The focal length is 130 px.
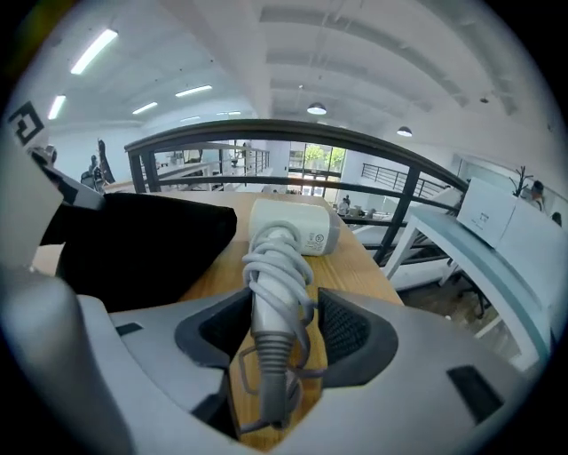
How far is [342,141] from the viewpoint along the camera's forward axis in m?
0.463

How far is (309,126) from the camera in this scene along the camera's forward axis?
44.1 centimetres

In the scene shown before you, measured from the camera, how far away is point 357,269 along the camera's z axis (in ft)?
0.578

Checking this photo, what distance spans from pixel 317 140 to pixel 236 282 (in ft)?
1.788

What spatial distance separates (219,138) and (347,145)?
1.693 ft

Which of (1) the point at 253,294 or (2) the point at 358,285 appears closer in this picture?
(1) the point at 253,294

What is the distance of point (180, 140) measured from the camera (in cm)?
43.9

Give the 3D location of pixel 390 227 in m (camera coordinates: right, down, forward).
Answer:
(0.653, 0.014, 0.698)

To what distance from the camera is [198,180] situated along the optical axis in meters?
0.555

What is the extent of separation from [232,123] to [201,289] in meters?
0.558

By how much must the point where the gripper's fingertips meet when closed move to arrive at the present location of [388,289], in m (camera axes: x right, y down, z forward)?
(0.148, 0.034, 0.037)

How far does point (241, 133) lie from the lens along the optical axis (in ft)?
1.473

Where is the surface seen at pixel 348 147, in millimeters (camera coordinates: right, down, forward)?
(267, -317, 479)

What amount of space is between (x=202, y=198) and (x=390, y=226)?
955 mm

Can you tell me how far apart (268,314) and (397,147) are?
2.552ft

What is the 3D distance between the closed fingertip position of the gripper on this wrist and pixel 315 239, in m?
0.080

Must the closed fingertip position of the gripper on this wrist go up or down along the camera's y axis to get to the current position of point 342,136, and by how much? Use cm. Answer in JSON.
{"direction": "up", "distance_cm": 40.2}

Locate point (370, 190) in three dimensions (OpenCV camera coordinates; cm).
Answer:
(43.2, -16.9, 58.9)

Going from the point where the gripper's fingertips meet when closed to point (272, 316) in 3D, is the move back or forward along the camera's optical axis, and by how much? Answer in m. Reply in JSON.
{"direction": "back", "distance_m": 0.032}

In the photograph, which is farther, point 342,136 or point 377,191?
point 377,191

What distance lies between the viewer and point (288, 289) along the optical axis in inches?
3.42

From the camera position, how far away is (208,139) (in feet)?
1.478

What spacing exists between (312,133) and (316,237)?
1.539 feet

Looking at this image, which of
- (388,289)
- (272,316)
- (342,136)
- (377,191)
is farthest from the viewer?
(377,191)

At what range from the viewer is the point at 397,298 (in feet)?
0.429

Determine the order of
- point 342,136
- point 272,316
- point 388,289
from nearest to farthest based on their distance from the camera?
point 272,316, point 388,289, point 342,136
